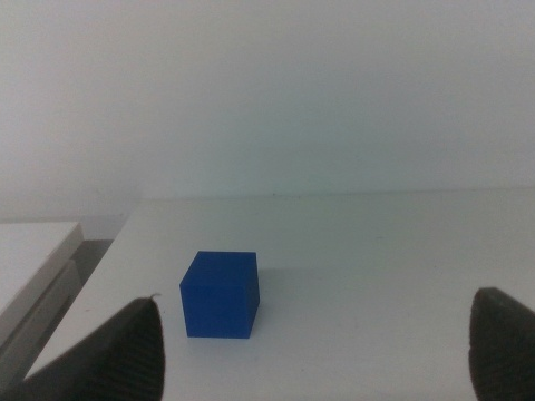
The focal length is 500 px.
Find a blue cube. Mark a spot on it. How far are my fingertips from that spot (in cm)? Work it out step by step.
Where the fingertips would meet: at (321, 324), depth: about 11.9 cm
Blue cube: at (220, 292), depth: about 38.4 cm
Forward = object depth - fingertip depth = 38.4 - 11.9 = 26.5 cm
Right of the fingertips: about -6.9 cm
Down from the fingertips: about 3.9 cm
Total distance = sqrt(forward^2 + right^2 + down^2) = sqrt(26.5^2 + (-6.9)^2 + 3.9^2) = 27.7 cm
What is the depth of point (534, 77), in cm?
58.0
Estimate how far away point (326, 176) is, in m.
0.634
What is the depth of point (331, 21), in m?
0.553
